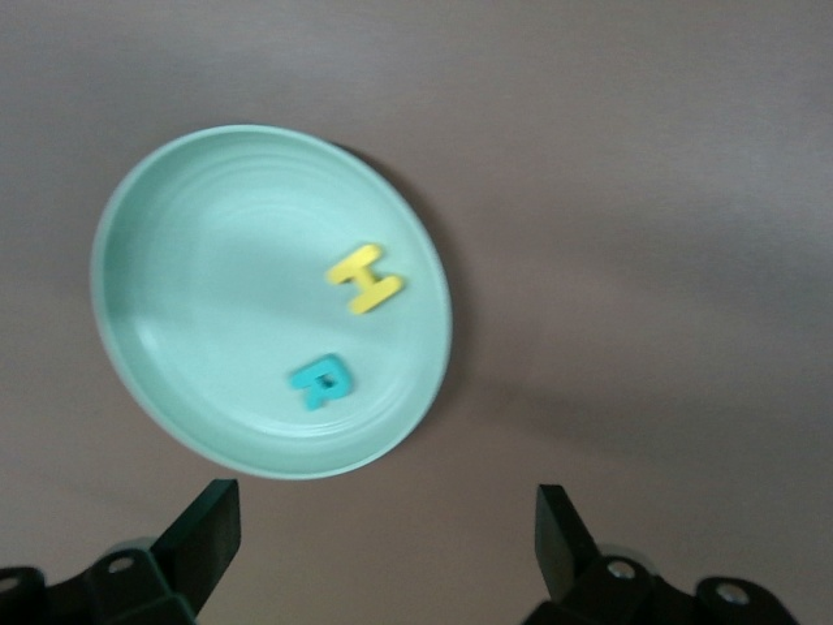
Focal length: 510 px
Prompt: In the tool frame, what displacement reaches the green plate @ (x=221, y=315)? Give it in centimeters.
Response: The hand-frame displacement from the fingertips to the green plate @ (x=221, y=315) is 10.8 cm to the left, 5.2 cm up and 14.0 cm forward.

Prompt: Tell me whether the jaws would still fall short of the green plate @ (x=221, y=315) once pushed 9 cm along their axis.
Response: yes

